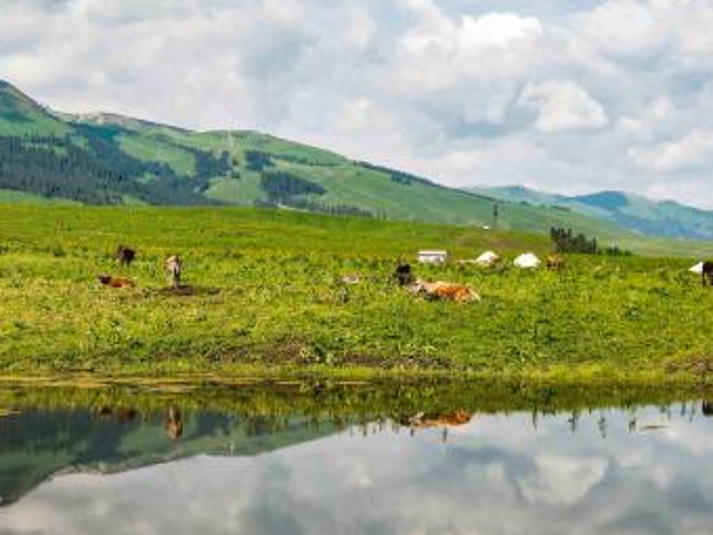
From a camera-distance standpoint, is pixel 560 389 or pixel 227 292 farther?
pixel 227 292

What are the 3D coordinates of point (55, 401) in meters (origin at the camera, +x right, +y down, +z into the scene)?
(-10.94, 5.00, 39.36)

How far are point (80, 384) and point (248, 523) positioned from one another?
2317 cm

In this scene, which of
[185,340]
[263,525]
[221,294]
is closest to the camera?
[263,525]

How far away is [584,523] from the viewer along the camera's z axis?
22.5m

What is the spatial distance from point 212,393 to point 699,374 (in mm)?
22000

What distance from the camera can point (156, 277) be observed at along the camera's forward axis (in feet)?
241

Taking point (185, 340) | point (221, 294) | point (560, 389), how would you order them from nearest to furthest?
1. point (560, 389)
2. point (185, 340)
3. point (221, 294)

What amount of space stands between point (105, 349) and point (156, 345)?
2.36 meters

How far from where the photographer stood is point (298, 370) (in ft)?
154

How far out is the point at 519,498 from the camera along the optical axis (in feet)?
81.0

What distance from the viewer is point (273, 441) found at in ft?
105

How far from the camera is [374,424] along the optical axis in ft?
114

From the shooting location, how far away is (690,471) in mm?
27695

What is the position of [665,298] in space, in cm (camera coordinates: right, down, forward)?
(1898, 200, 6363)

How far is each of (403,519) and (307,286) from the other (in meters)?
45.2

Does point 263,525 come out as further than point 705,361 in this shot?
No

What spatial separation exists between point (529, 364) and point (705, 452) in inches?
734

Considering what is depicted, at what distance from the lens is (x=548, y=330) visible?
55183 mm

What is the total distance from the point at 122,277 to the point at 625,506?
5003 cm

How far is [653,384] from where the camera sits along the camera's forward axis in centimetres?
4561

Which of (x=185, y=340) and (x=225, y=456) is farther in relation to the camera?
(x=185, y=340)

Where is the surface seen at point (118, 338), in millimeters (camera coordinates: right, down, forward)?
(-11569, 3615, 52737)
